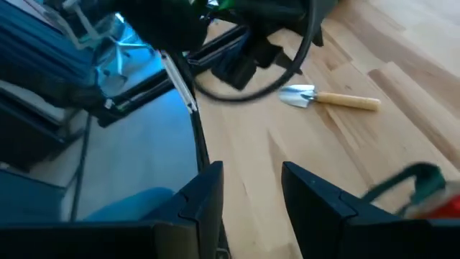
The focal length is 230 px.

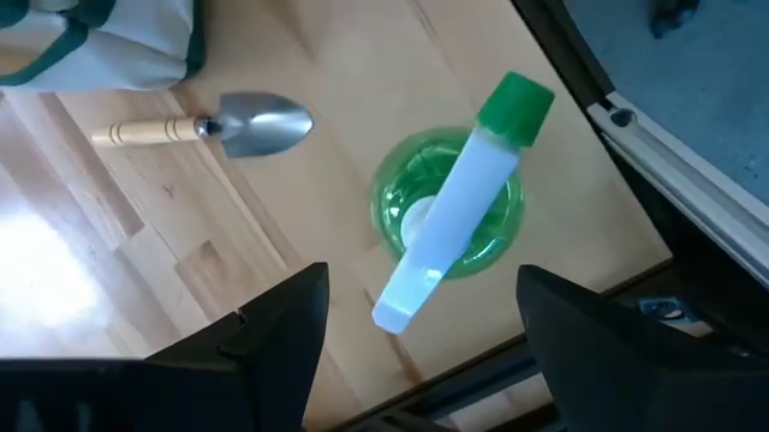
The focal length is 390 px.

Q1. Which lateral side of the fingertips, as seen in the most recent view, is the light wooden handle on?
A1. left

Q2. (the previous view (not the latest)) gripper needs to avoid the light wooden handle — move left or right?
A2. left

